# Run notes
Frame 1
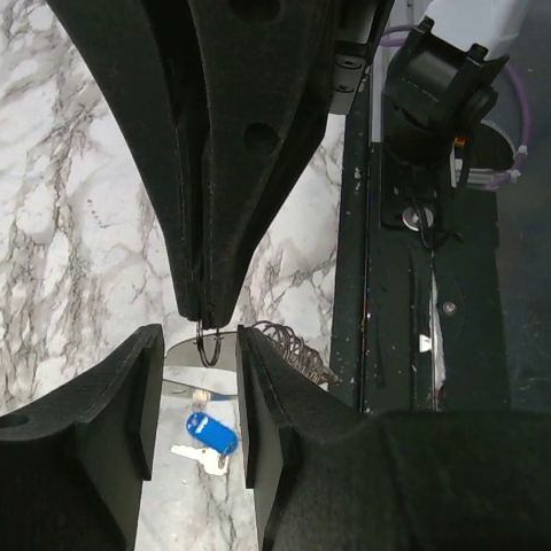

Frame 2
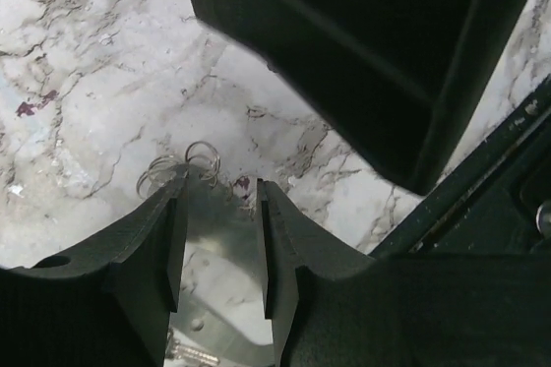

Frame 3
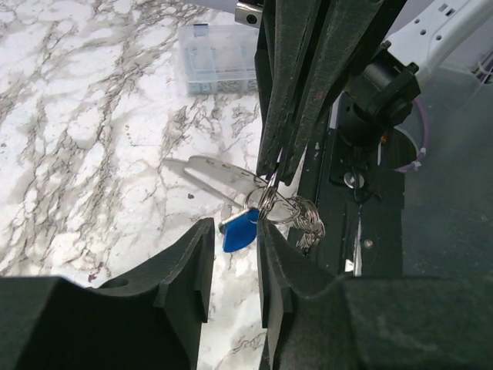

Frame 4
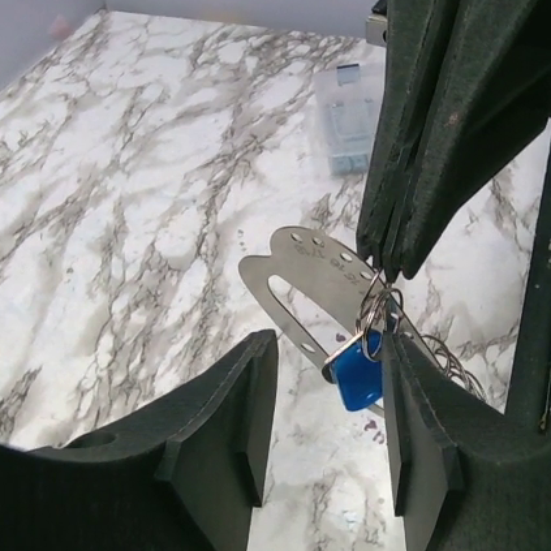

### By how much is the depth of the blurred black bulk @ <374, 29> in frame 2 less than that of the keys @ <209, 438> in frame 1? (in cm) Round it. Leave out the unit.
32

